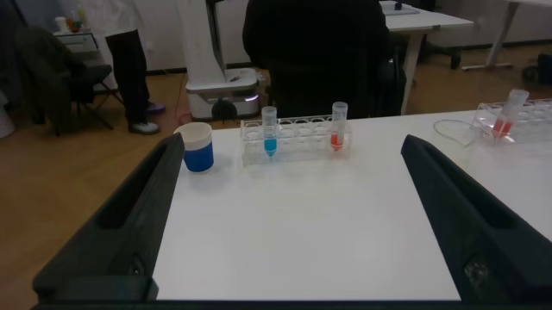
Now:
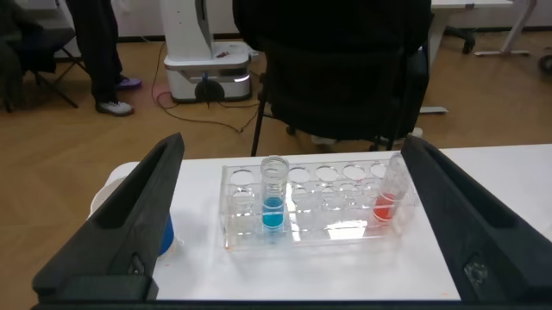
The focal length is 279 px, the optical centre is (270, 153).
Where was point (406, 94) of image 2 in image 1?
[380, 94]
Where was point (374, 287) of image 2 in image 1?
[329, 177]
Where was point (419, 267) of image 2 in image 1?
[357, 169]
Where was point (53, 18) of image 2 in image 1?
[94, 58]
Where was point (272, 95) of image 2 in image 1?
[277, 102]
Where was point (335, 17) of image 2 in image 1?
[315, 39]
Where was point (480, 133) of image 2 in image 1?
hidden
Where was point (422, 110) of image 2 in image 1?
hidden
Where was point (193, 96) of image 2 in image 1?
[210, 115]
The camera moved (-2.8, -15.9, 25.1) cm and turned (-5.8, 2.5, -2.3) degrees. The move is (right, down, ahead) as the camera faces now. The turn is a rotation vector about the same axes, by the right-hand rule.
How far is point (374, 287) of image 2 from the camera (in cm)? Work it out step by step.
Match in image 1: (329, 177)
Lens distortion: small
With the camera's turn undone = (329, 177) rotated by (5.8, -2.5, 2.3) degrees = (316, 151)
Disparity in y = 151 - 287 = -136 px
Pixels from centre = 151 - 153 = -2 px
Depth = (focal length × move down - pixels from centre × move ahead) / disparity = (279 × (-15.9) - (-2) × 25.1) / (-136) = (-4436.1 - (-50.2)) / (-136) = -4385.9 / (-136) = 32.2 cm
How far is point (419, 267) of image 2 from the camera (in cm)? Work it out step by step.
Match in image 1: (357, 169)
Lens distortion: small
With the camera's turn undone = (357, 169) rotated by (5.8, -2.5, 2.3) degrees = (344, 144)
Disparity in y = 144 - 267 = -123 px
Pixels from centre = 144 - 153 = -9 px
Depth = (focal length × move down - pixels from centre × move ahead) / disparity = (279 × (-15.9) - (-9) × 25.1) / (-123) = (-4436.1 - (-225.9)) / (-123) = -4210.2 / (-123) = 34.2 cm
